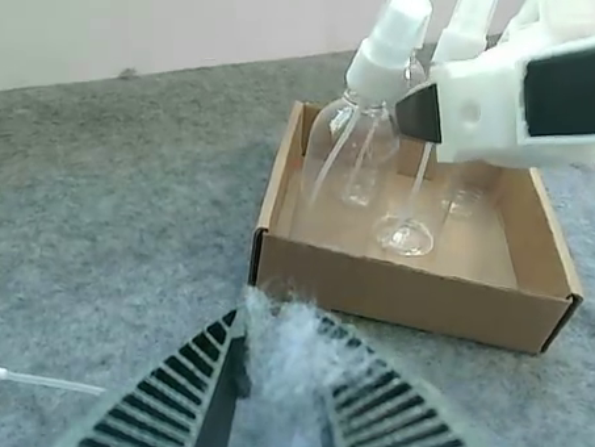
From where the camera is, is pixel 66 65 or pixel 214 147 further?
pixel 66 65

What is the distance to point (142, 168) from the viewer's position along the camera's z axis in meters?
0.376

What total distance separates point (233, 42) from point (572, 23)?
35.3 centimetres

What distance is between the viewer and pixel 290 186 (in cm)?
38.4

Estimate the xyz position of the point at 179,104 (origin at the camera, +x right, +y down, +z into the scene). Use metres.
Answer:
(-0.091, -0.091, 0.452)

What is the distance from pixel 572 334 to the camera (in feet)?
1.036

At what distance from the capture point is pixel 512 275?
34.6cm

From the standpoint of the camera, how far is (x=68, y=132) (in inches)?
15.57

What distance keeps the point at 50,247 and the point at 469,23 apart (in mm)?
236

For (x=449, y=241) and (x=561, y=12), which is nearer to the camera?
(x=561, y=12)

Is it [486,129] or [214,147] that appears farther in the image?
[214,147]

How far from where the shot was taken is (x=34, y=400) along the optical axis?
23.3cm

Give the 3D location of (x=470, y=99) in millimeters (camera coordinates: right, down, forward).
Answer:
(63, -45, 220)

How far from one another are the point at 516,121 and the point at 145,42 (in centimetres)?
35.2

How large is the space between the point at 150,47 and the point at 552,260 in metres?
0.343

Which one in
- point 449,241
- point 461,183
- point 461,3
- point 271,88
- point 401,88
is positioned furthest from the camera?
point 271,88

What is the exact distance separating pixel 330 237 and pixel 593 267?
0.163 meters

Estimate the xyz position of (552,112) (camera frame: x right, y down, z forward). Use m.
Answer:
(0.080, -0.035, 0.189)

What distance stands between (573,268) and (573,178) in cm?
18.4

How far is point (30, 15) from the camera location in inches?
16.40

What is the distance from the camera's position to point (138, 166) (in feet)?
1.240

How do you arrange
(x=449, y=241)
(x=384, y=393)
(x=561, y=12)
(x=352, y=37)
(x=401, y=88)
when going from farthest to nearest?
(x=352, y=37) > (x=449, y=241) > (x=401, y=88) > (x=561, y=12) > (x=384, y=393)

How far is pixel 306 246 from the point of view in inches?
10.90
